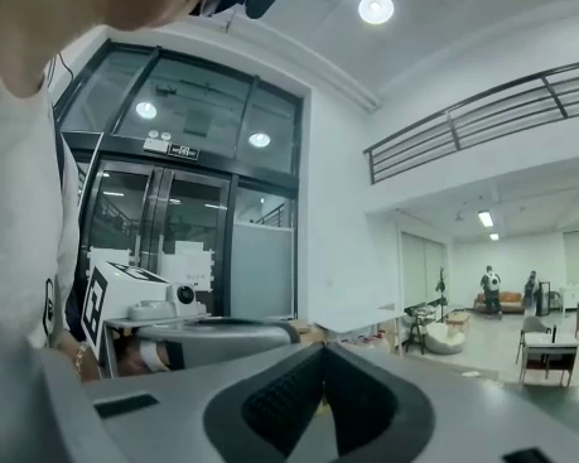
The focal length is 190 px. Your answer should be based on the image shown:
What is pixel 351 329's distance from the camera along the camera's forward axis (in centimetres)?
176.2

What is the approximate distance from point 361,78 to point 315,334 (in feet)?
15.07

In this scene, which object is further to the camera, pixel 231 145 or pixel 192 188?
pixel 231 145

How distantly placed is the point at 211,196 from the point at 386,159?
2819 millimetres

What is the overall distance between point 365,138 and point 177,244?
3.84 meters

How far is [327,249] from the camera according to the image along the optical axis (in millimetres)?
2664

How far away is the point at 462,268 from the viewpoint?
15.734 ft

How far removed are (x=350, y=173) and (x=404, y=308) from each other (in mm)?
3125

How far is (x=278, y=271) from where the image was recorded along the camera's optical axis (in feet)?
8.51

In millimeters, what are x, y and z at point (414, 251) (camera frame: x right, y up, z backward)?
(3149, -476, -4115)

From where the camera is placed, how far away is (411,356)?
252.7cm

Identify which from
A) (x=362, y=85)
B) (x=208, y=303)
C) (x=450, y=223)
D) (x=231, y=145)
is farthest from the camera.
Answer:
(x=450, y=223)

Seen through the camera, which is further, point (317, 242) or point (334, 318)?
point (317, 242)

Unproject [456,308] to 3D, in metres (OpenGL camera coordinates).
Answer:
(5.731, -2.653, -4.673)

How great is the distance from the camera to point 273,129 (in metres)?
2.98

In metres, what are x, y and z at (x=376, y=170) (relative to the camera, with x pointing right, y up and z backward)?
(1.572, 1.162, -3.211)

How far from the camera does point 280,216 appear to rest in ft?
9.34

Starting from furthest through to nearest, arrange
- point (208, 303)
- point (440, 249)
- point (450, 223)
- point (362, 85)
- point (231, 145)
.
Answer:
point (440, 249) → point (450, 223) → point (362, 85) → point (231, 145) → point (208, 303)

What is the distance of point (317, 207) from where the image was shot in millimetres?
2709

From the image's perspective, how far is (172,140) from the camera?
2.20 metres

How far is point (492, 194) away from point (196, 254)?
4.20 metres

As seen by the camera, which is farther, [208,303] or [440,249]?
[440,249]

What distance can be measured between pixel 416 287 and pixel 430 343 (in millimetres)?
1629
